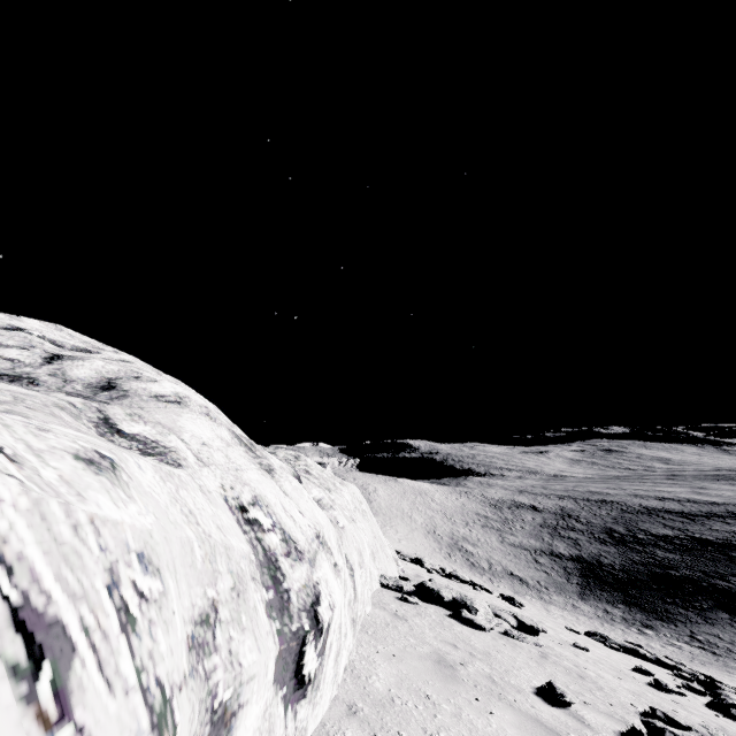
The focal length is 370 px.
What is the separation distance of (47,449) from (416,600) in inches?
417

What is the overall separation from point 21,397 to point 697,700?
1506 cm

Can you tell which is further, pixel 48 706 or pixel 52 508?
pixel 52 508

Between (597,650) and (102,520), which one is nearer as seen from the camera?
(102,520)

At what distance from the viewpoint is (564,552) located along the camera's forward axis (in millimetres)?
65500

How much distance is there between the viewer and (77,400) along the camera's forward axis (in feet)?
11.6

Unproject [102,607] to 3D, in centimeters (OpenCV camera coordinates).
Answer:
(-110, 100, 153)

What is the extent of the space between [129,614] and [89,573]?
0.28 m

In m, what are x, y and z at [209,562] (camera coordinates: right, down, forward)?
(-1.10, 1.35, 2.55)

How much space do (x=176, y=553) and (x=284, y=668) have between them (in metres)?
1.72

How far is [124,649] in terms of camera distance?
1535 mm

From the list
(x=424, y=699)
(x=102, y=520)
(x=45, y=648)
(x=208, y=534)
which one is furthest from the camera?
(x=424, y=699)

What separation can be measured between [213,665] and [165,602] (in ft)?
2.02

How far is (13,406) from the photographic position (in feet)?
7.70

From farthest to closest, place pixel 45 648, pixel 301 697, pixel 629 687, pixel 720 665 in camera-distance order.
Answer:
pixel 720 665, pixel 629 687, pixel 301 697, pixel 45 648

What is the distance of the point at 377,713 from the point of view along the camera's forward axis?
4141 mm

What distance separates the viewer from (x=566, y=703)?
19.4ft

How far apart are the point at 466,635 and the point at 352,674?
4.87 metres

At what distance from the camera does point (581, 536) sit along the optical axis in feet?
237

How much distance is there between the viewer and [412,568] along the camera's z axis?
61.1 ft

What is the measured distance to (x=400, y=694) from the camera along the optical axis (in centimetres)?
473

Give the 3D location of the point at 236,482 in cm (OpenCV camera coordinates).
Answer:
(-140, 121, 391)

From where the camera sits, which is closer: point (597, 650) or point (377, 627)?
point (377, 627)
